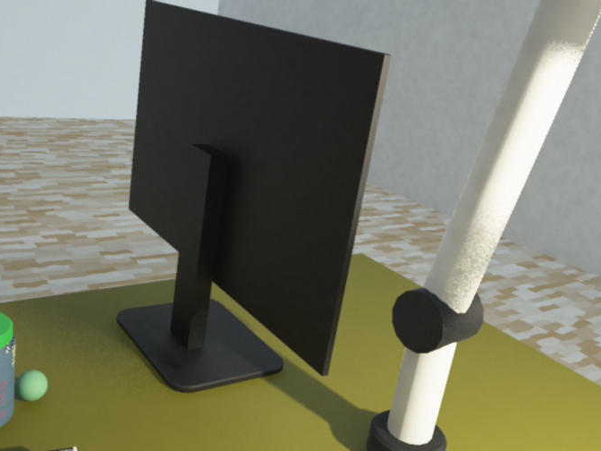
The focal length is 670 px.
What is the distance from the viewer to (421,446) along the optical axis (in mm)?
743

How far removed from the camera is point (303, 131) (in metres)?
0.71

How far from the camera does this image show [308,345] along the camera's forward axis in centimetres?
72.4

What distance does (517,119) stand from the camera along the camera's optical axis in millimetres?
606

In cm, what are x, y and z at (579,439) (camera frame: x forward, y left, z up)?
(87.1, -35.8, -27.5)

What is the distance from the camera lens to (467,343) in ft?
3.56

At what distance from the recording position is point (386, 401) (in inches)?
34.75

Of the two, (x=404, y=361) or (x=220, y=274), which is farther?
(x=220, y=274)

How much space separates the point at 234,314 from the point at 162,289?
0.13m

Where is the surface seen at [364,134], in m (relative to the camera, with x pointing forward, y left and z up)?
(0.633, -0.060, 0.085)

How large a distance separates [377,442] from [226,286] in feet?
0.88

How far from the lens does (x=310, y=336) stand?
0.72 m

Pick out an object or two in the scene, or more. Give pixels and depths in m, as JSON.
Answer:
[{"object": "ball", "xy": [31, 385], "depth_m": 0.744}, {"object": "monitor", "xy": [248, 189], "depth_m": 0.804}]

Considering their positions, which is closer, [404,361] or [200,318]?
[404,361]

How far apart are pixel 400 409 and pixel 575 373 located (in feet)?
1.44

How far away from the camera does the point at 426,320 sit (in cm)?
68.9

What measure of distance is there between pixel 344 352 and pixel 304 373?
97 millimetres

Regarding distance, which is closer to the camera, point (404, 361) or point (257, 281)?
point (404, 361)
